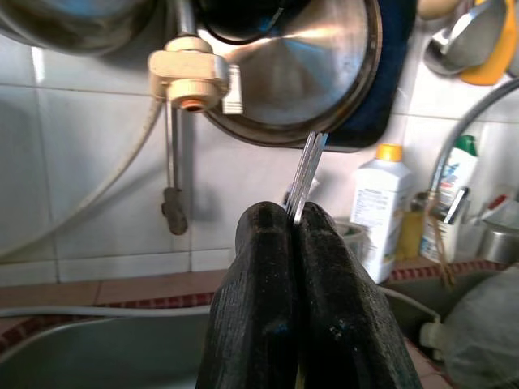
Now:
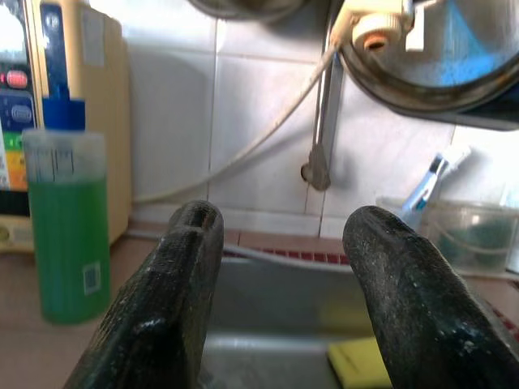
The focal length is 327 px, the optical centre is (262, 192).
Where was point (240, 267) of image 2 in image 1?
[97, 328]
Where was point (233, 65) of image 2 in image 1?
[61, 100]
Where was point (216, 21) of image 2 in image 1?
[29, 49]
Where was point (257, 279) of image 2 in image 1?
[120, 337]
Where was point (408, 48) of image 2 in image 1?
[226, 112]
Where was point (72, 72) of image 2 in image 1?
out of view
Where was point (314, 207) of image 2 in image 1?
[181, 243]
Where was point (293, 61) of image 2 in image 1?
[136, 94]
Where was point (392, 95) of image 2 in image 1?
[242, 129]
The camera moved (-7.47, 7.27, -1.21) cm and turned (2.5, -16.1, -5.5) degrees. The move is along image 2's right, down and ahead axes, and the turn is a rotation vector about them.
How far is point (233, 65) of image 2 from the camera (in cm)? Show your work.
Match in image 1: (61, 100)
Lens distortion: small
With the camera's turn undone = (61, 100) rotated by (-2.5, 16.1, 5.5) degrees = (180, 112)
Disparity in x = 180 - 233 = -53 px
Pixels from centre = 180 - 262 = -82 px
Depth = (focal length · move right - pixels from centre · move ahead) / disparity = (327 · (-7.47) - (-82) · (-1.21)) / (-53) = (-2442.69 - 99.22) / (-53) = -2541.91 / (-53) = 48.0 cm
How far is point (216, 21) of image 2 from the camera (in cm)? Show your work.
Match in image 1: (29, 49)
Lens distortion: small
With the camera's turn undone = (29, 49) rotated by (-2.5, 16.1, 5.5) degrees = (161, 69)
Disparity in x = 161 - 216 = -55 px
Pixels from centre = 161 - 262 = -101 px
Depth = (focal length · move right - pixels from centre · move ahead) / disparity = (327 · (-7.47) - (-101) · (-1.21)) / (-55) = (-2442.69 - 122.21) / (-55) = -2564.9 / (-55) = 46.6 cm
